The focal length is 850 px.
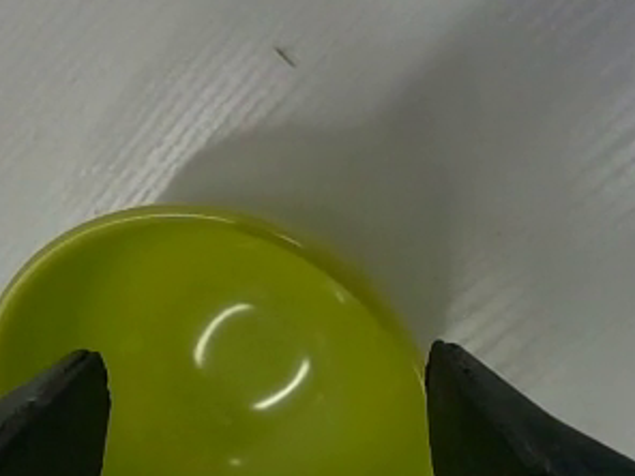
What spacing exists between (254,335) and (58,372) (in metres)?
0.115

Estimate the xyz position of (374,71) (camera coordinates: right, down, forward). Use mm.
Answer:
(15, -43, 222)

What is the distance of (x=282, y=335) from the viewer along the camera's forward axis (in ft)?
0.783

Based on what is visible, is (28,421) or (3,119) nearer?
(28,421)

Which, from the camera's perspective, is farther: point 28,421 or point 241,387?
point 241,387

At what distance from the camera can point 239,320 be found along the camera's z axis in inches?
9.43

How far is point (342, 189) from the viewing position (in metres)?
0.232

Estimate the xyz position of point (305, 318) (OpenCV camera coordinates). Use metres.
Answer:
(-0.003, 0.022, 0.235)

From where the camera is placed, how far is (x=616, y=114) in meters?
0.216

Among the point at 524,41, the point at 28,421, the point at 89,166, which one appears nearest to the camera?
the point at 28,421

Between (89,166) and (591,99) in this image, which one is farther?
(89,166)

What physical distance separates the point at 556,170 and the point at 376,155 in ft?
0.154

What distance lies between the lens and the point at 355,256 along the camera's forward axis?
9.33 inches

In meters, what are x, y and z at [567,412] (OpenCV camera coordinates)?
(0.070, 0.049, 0.239)

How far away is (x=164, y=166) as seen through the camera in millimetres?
238

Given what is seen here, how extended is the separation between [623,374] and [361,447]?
0.075 meters

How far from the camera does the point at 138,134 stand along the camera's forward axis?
0.237 meters

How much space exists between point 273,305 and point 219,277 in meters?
0.017

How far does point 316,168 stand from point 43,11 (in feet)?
0.283

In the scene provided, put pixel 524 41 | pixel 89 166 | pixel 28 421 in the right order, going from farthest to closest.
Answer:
pixel 89 166 → pixel 524 41 → pixel 28 421

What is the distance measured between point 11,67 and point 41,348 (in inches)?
3.21

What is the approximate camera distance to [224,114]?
232mm

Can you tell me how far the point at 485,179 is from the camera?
0.225 m
